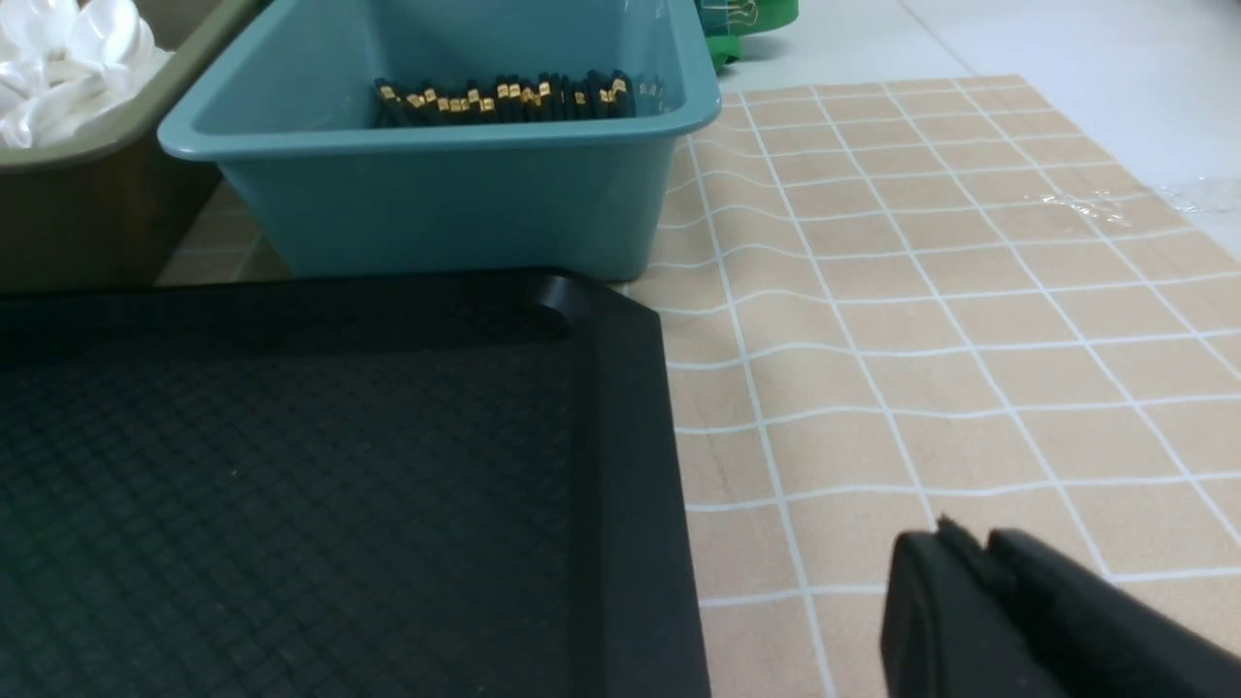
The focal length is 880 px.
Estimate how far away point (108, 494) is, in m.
0.32
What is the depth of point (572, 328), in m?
0.37
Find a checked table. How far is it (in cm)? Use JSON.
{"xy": [922, 339], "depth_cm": 36.0}
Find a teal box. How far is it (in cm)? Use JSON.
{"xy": [446, 204], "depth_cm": 37.3}
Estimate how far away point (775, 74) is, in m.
0.58
